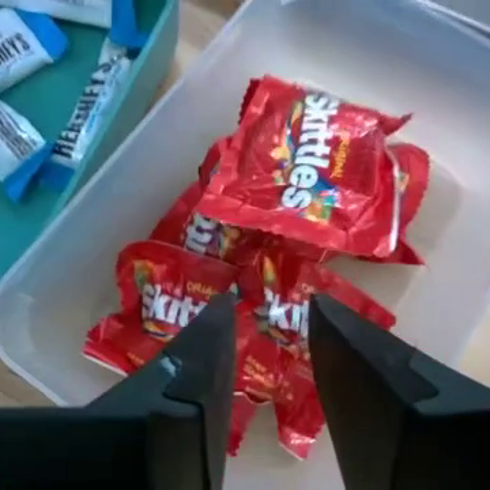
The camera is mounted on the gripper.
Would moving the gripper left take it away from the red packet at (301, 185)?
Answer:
yes
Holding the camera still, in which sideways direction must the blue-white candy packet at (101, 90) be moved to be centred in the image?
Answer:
right
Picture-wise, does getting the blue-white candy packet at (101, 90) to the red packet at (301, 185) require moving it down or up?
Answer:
down
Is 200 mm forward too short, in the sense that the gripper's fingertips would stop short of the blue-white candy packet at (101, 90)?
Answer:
no
